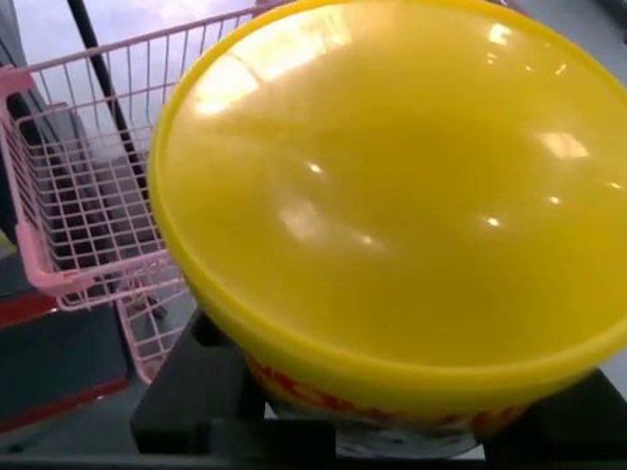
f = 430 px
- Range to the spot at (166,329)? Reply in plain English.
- Somewhere near 108.8 centimeters.
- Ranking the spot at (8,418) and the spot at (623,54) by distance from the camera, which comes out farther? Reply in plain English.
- That would be the spot at (623,54).
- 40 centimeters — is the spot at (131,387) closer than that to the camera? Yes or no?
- no
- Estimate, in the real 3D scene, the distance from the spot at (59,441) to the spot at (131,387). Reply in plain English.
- My estimate is 17.9 centimeters.
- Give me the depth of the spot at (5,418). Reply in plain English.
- It's roughly 88.6 centimeters from the lens.
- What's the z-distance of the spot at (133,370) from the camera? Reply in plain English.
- Estimated at 97.1 centimeters.
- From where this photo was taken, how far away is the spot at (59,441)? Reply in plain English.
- Roughly 96.8 centimeters from the viewpoint.
